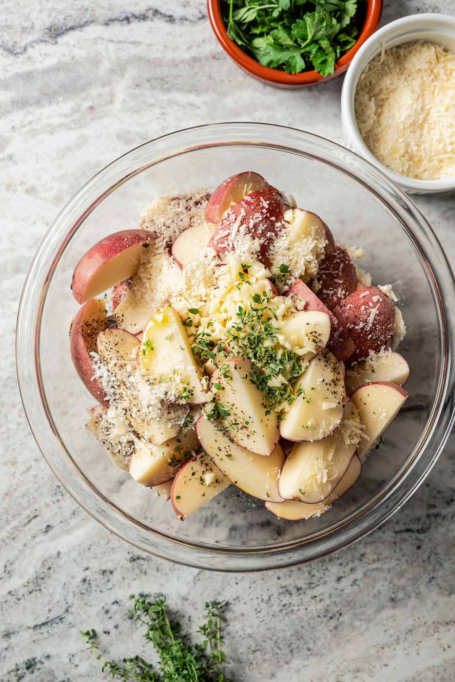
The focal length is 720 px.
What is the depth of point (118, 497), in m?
0.45
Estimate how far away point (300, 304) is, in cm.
36.6
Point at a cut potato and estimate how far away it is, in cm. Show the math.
Pixel: (129, 384)
Edge pixels: (106, 329), (158, 444)
Size in pixels = √((158 - 106)² + (444 - 329)²) = 126 px
Physical size ≈ 6.7 cm
Distance from the camera = focal length × physical size / size in pixels = 720 × 6.7 / 126 = 38.3 cm
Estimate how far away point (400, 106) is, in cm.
45.3
